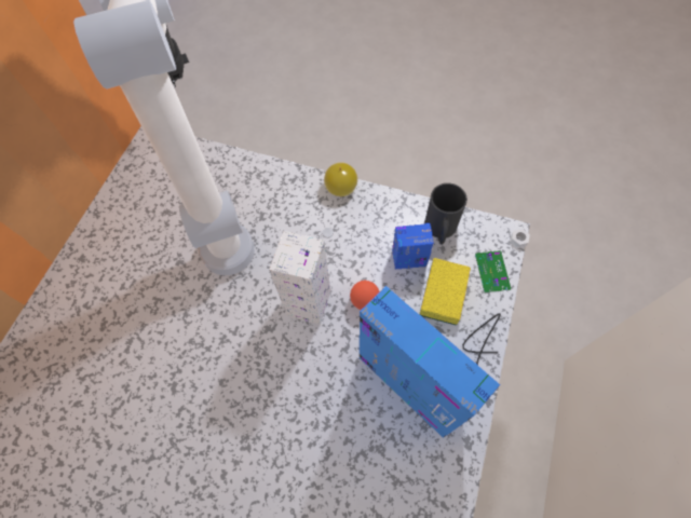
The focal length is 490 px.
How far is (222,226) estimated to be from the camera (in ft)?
2.789

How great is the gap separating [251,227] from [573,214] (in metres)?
1.365

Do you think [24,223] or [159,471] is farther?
[24,223]

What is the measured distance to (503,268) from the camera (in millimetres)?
970

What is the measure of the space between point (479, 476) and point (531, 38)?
212.4cm

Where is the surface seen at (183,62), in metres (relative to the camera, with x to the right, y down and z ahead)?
(-0.300, -0.364, 0.910)

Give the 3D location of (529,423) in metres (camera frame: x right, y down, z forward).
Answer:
(0.578, 0.517, 1.546)

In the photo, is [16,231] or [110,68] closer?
[110,68]

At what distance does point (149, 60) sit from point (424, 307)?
1.941 ft

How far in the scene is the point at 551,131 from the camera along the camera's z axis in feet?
6.721

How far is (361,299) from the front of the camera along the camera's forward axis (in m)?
0.895

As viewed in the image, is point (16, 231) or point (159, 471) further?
point (16, 231)

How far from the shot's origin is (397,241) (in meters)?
0.892

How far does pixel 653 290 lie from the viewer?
173.1 centimetres

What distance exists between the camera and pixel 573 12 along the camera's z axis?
7.734ft

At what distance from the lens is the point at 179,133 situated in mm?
687

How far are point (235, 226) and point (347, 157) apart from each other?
4.021 ft

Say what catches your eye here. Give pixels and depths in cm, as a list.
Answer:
- box (421,364): 64.1 cm
- card (492,271): 96.7 cm
- sponge (445,291): 91.6 cm
